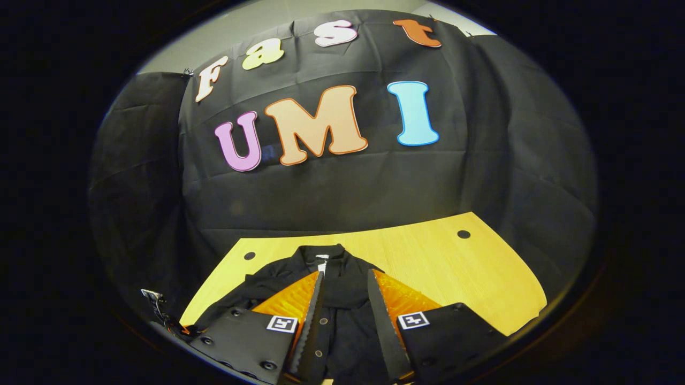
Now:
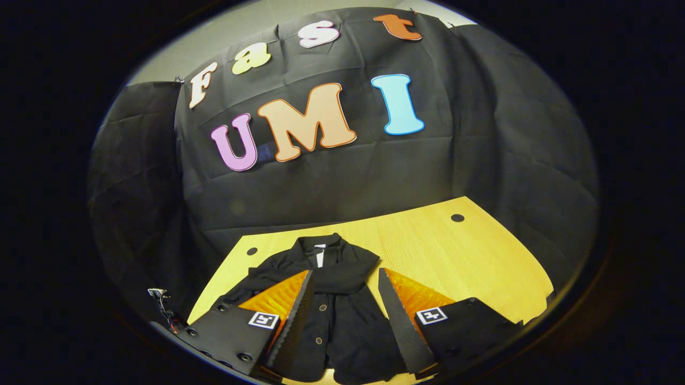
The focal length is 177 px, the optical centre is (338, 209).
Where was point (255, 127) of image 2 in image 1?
[261, 126]
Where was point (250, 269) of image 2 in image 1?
[247, 276]
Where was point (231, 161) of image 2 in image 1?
[234, 160]
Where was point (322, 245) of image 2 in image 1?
[324, 256]
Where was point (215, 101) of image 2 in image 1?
[223, 96]
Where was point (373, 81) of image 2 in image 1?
[390, 87]
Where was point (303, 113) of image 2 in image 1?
[313, 115]
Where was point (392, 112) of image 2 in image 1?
[407, 120]
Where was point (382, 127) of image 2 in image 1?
[396, 136]
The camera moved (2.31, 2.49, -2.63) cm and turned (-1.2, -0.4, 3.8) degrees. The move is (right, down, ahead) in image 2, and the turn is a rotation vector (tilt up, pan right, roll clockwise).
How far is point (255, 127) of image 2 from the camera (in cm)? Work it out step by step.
Match in image 1: (261, 126)
Lens distortion: too large to triangulate
Depth by eye ~ 61.8 cm
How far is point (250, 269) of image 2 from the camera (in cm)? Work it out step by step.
Match in image 1: (247, 276)
Lens distortion: too large to triangulate
Depth by eye ~ 49.7 cm
